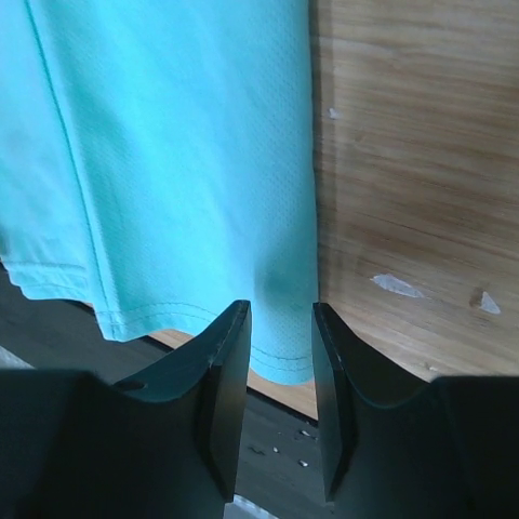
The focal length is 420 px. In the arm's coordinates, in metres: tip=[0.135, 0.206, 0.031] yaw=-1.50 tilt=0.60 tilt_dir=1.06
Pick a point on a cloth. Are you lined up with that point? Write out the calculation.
Cloth: pixel (128, 140)
Going straight down, the gripper lands at: (293, 294)
Offset right in the picture ≈ -0.077 m
Offset up in the picture ≈ 0.046 m
Picture right, in the arm's axes = (cos(yaw), sin(yaw)) = (cos(-1.50), sin(-1.50)) = (0.071, -0.997)
Picture up, in the arm's axes = (-sin(yaw), cos(yaw)) = (0.997, 0.071)
Move = offset right × picture right + offset up × picture up = -0.077 × (0.071, -0.997) + 0.046 × (0.997, 0.071) = (0.040, 0.080) m
Target = tip + move = (0.135, 0.206) + (0.040, 0.080) = (0.175, 0.286) m
Distance to move = √(0.040² + 0.080²) = 0.089 m
Lined up (within 0.02 m)? 0.089 ≥ 0.02, so no
